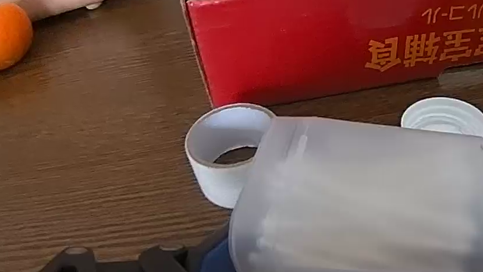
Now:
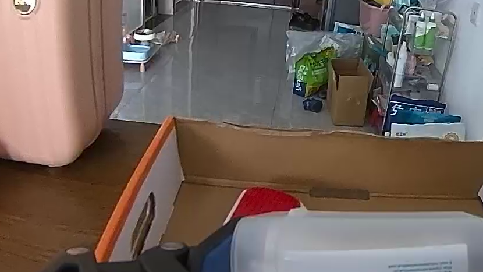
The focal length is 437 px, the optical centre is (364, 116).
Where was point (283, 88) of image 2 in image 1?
out of view
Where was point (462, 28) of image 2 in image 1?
out of view
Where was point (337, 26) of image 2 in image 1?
out of view
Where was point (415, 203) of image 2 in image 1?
out of view
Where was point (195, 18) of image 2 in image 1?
out of view
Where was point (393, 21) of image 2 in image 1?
out of view
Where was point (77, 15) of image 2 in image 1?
out of view
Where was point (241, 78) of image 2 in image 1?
out of view
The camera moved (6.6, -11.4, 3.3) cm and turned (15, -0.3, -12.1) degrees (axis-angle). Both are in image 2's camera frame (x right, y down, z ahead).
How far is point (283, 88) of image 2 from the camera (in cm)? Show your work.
Match in image 1: out of view, so can't triangulate
Estimated depth ≈ 261.8 cm
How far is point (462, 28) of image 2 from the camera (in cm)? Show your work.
Match in image 1: out of view, so can't triangulate
Estimated depth ≈ 186.9 cm
